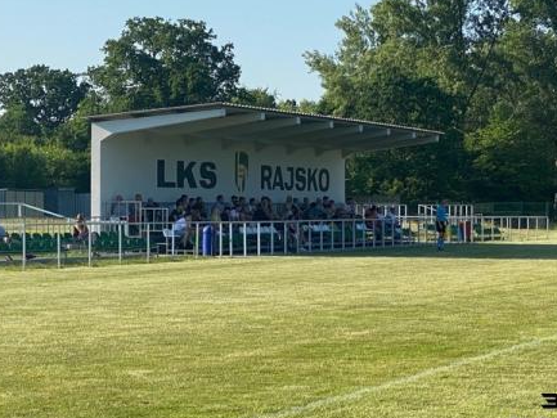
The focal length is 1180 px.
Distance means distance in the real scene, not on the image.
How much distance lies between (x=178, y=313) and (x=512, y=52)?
200 ft

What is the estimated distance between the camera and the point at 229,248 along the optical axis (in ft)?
95.8

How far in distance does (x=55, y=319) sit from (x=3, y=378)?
433 centimetres

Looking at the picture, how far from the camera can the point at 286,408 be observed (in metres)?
7.97

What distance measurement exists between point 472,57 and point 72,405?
7121 cm

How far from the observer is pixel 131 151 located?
113 feet

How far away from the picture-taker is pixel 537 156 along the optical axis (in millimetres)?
72579

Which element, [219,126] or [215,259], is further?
[219,126]

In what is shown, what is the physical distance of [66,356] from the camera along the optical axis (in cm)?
1051

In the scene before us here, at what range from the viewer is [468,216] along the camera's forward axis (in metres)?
42.1

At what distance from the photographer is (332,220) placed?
109 ft

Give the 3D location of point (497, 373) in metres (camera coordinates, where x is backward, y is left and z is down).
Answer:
(-9.37, -1.74, 1.31)

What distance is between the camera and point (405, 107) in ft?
226

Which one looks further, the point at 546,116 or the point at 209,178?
the point at 546,116

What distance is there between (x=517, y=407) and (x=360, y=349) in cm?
305

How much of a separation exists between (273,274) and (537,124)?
55.5 metres

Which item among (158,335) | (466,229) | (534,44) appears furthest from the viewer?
(534,44)

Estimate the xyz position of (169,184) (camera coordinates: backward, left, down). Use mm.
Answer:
(-36053, 3347, -749)

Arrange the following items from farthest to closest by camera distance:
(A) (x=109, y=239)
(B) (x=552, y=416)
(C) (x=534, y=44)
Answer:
(C) (x=534, y=44)
(A) (x=109, y=239)
(B) (x=552, y=416)

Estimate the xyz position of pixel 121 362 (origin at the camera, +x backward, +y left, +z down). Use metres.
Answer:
(-10.19, 1.35, 1.32)

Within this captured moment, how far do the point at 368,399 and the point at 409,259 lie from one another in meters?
19.8

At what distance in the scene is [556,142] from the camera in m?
75.8

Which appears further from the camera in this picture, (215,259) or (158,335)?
(215,259)
